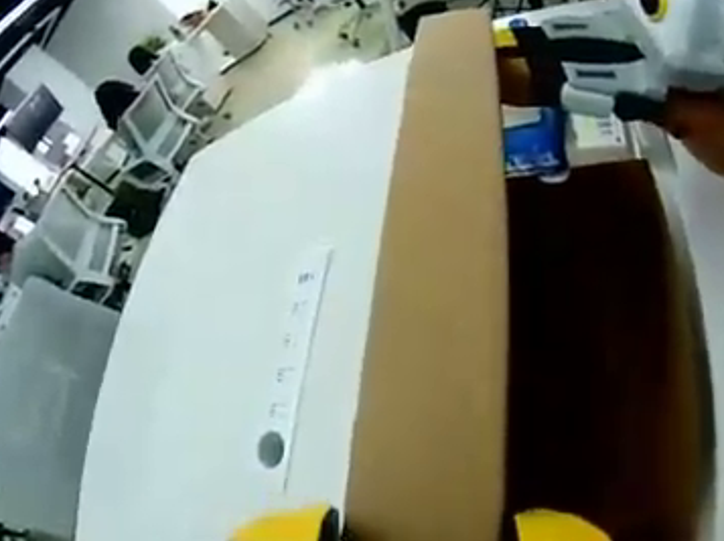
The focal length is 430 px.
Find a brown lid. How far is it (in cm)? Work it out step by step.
Pixel: (430, 359)
Edge pixels: (363, 352), (508, 365)
Apparent size = sqrt((508 - 363)**2 + (365 - 352)**2) = 146 px
Physical size ~ 4.1 cm
Depth = focal length * physical size / apparent size = 430 * 4.1 / 146 = 12.1 cm
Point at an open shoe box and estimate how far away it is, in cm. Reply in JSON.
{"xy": [601, 339], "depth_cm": 30.3}
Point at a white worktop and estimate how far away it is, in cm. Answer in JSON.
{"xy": [207, 359], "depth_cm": 56.4}
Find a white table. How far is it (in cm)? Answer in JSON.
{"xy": [220, 319], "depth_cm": 58.9}
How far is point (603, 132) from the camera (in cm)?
37.2
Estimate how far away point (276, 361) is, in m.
0.493
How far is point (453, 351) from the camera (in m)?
0.114
